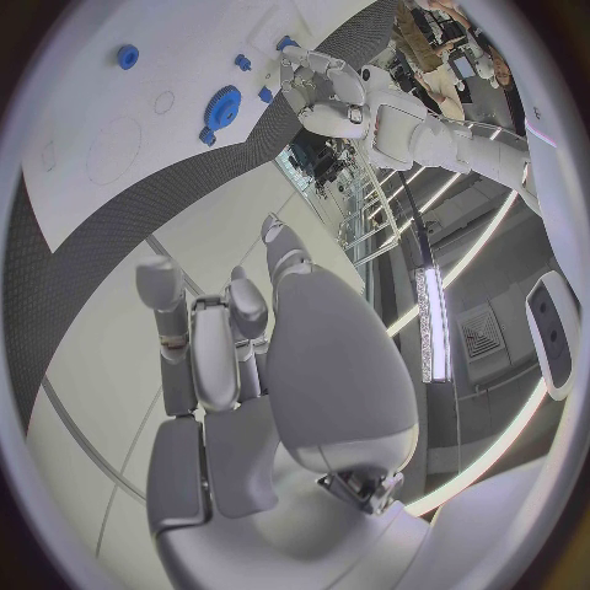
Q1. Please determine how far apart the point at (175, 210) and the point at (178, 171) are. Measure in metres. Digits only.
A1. 0.108

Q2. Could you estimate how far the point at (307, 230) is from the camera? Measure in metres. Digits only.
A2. 1.440

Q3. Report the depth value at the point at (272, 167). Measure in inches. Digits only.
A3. 51.8

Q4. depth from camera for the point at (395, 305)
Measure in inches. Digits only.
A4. 100.2

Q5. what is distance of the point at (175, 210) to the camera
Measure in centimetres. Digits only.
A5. 30.1

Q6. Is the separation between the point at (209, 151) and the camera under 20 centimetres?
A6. No.

